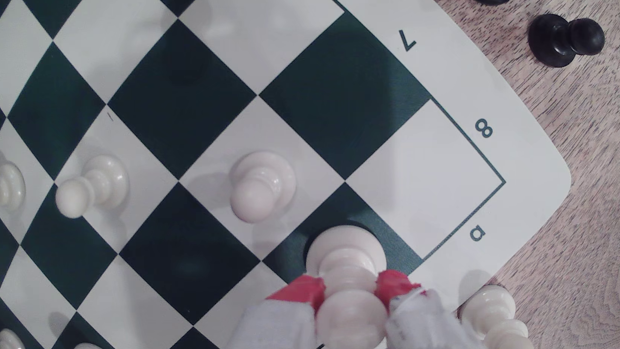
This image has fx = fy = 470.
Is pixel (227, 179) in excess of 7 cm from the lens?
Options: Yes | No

Yes

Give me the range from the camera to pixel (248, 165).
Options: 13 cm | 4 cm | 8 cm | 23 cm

13 cm

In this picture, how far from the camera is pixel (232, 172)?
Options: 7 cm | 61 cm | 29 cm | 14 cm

14 cm

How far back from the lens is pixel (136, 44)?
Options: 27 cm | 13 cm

13 cm

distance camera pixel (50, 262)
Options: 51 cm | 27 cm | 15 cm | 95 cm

15 cm

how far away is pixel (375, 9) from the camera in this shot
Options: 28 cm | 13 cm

13 cm

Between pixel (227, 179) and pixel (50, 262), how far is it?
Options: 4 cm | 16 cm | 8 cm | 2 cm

8 cm

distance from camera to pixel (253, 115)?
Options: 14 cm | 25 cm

14 cm

